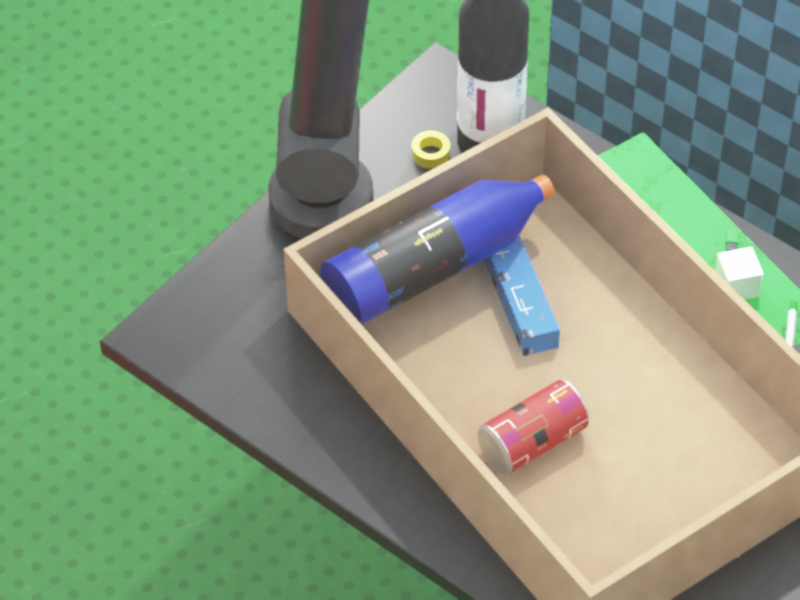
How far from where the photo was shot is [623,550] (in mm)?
2818

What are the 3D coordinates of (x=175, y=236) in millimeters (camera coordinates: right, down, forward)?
(-374, -106, 4087)

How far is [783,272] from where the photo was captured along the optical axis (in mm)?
3076

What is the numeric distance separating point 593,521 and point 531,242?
0.426 m

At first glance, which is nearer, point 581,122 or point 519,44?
point 519,44

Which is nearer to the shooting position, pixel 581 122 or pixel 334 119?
pixel 334 119

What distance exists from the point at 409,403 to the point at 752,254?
504mm

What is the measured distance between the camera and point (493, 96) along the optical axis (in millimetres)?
3093

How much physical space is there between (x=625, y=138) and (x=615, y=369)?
784 millimetres

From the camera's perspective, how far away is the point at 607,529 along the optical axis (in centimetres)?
283.6

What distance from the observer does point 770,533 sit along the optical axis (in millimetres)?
2828

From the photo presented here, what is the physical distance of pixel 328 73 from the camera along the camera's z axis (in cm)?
291.2

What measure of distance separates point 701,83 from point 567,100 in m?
0.294

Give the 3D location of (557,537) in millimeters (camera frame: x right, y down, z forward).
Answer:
(182, 274, 2829)

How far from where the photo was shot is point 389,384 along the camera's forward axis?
2860 millimetres

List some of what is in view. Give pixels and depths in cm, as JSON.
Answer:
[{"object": "bottle", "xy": [432, 245], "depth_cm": 294.8}]

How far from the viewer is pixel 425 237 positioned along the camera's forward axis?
116.09 inches

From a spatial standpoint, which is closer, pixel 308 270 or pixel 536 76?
pixel 308 270
